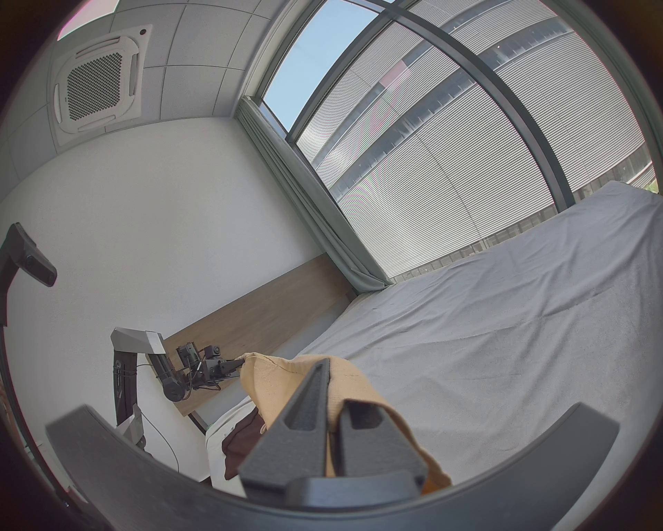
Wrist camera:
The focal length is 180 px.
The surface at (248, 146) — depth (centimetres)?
Around 158.8 centimeters.
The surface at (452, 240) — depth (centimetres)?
Around 102.2 centimeters.
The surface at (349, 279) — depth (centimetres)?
Around 142.9 centimeters.
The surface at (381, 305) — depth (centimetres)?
Around 103.9 centimeters.
